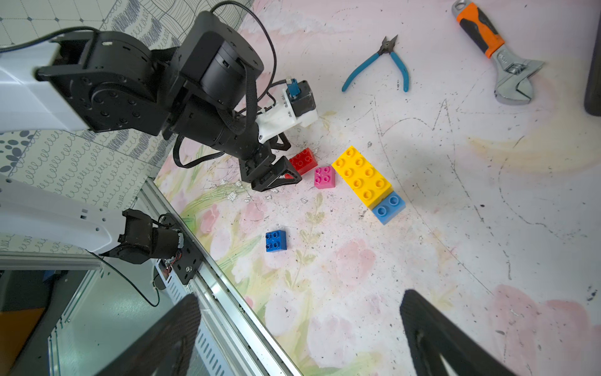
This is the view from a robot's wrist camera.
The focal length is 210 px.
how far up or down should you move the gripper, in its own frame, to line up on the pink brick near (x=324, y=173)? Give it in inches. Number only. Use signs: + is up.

-2.3

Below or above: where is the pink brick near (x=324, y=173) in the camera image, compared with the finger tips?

above

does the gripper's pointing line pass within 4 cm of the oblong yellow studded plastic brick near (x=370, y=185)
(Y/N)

N

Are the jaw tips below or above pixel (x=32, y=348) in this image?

above

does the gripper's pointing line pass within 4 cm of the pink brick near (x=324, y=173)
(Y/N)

N

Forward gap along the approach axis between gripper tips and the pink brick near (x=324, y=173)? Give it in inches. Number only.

10.6

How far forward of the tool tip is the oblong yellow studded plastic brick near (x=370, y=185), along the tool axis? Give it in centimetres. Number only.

13.4

